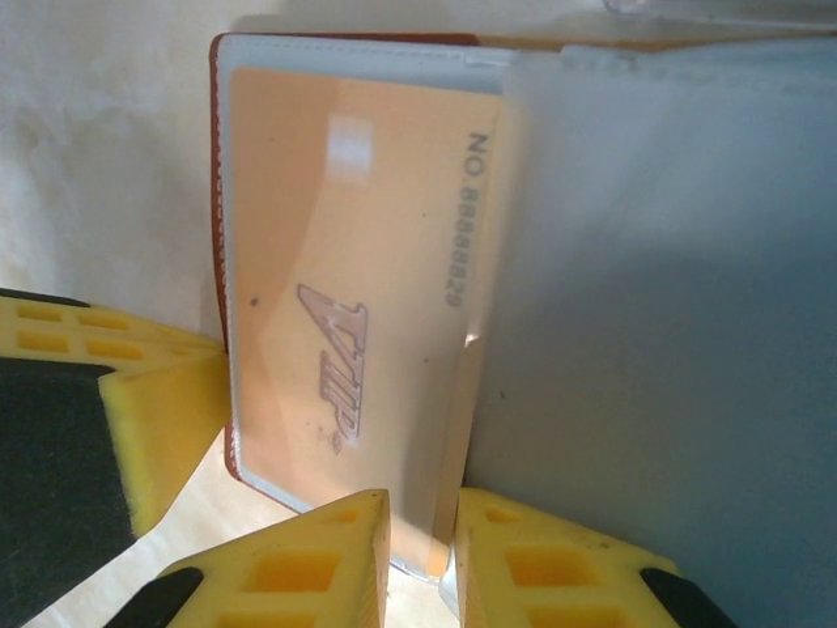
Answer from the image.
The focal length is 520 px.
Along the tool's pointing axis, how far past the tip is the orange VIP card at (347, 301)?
16 mm

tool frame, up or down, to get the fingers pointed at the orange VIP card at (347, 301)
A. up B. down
A. up

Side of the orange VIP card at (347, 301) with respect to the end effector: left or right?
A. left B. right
A. left

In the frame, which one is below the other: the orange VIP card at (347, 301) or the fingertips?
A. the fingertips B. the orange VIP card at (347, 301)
A. the fingertips

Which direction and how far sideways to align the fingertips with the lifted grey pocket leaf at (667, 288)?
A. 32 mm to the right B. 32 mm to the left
A. 32 mm to the right

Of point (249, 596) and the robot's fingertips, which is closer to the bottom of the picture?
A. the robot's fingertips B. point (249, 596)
B. point (249, 596)

